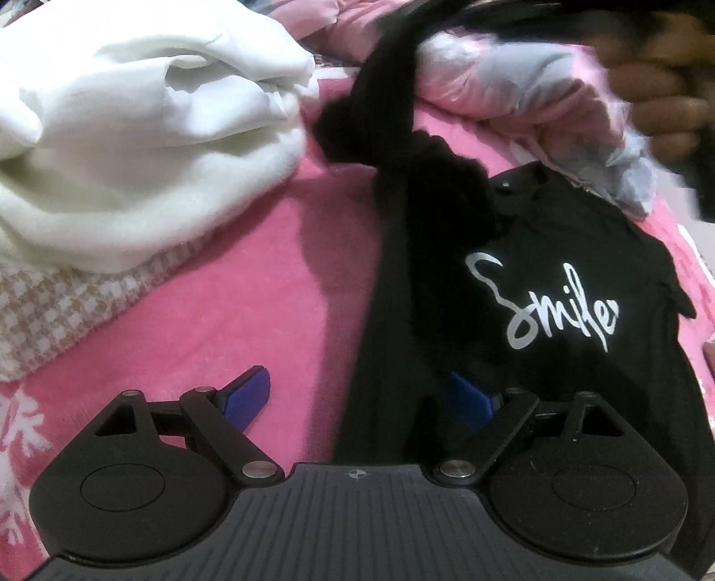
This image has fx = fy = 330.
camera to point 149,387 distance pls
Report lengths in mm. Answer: 140 mm
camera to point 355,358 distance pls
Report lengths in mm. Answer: 178 mm
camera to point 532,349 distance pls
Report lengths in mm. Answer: 201 mm
